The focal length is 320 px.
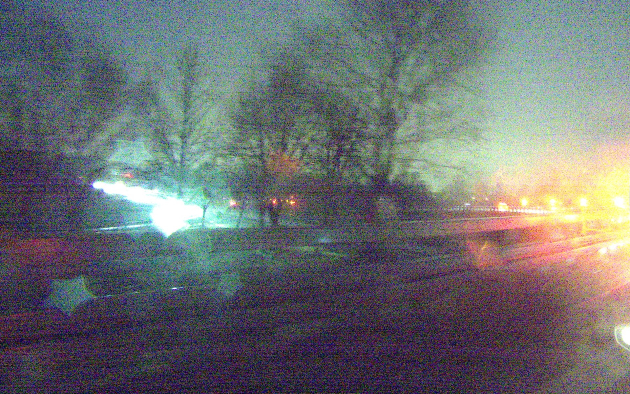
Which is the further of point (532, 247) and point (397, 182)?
point (397, 182)

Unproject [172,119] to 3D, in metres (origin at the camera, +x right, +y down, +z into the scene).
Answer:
(-10.58, -5.59, 23.63)

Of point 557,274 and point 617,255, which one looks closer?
point 557,274

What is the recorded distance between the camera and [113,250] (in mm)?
24166

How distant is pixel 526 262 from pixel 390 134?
8683 millimetres

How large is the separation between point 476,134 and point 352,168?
234 inches

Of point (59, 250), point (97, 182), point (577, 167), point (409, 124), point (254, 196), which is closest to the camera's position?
point (577, 167)

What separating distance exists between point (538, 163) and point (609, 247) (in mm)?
5268

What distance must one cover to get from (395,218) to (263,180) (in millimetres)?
18103

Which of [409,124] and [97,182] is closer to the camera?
[409,124]

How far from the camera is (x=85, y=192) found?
47.1 ft

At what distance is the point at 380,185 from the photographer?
12.8m

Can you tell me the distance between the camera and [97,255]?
69.5 feet

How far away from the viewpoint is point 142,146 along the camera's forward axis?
14429mm

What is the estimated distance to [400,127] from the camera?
37.8 ft

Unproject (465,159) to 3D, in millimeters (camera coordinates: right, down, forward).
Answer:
(6296, -1645, 13720)

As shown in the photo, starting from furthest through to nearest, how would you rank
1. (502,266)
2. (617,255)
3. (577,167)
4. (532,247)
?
(617,255), (577,167), (532,247), (502,266)

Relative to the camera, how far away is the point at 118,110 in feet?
44.3

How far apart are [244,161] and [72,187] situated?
984 centimetres

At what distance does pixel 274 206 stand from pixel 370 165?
15683 mm

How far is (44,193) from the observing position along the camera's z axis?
17709 mm

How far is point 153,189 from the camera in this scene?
3235 centimetres

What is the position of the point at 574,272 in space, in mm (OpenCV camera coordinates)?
(4829, 1315, 6081)
